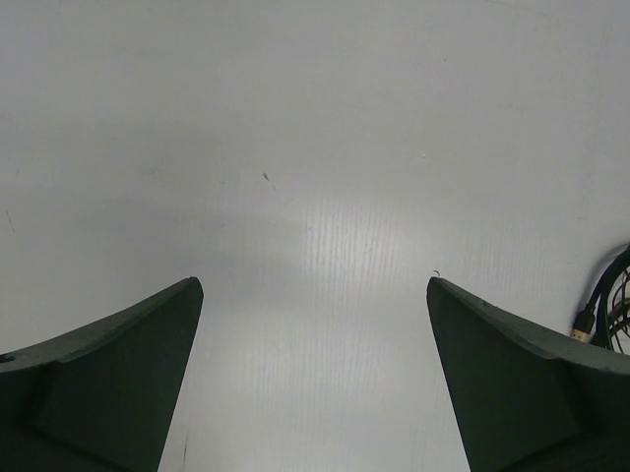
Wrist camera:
What's the depth to the point at (113, 92)? No need to be exact.
Answer:
0.28 m
what is distance of the point at (166, 16) to the camera
No need to be exact.
Answer:
0.28 m
Find the distance between the point at (313, 37) and the camera. No need to be exact.
Answer:
0.30 m
what's the real distance the point at (181, 320) to the point at (258, 302)
No need to be exact.
Answer:
0.18 m
How much distance separates the camera from the point at (181, 320)? No need to be exact.
Answer:
0.13 m
Need depth of the point at (592, 316) from the camera. No need to be exact.
Answer:
0.35 m
Estimate the distance from the camera to the point at (62, 29). No need to be exact.
Answer:
0.27 m
How far is the point at (258, 302) from me, looking through this camera? No need to be exact.
Answer:
0.31 m
